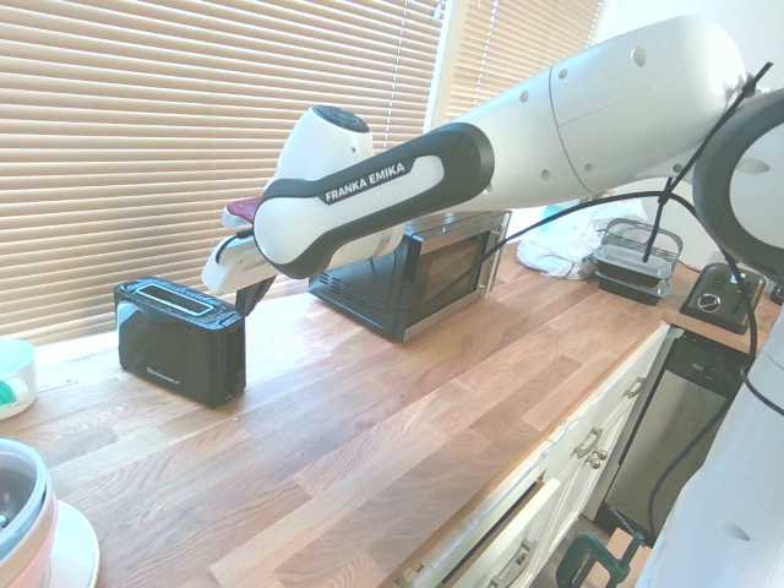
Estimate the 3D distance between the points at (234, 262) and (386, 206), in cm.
24.9
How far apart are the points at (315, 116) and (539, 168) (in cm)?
26.3
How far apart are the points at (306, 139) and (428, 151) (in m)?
0.197
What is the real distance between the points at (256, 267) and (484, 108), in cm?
36.3
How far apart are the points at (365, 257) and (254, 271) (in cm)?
17.6
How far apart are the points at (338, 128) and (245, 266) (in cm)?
21.0
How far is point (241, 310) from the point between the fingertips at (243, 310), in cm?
1.5
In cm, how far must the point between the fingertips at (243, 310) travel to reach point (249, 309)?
2.0
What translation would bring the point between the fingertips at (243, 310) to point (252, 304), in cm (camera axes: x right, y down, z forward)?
1.9, -1.0, -1.6
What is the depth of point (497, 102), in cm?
38.5
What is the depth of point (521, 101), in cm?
37.4
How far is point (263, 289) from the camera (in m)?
0.714
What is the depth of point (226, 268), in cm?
58.1
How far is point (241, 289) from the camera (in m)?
0.702
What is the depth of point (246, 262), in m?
0.598
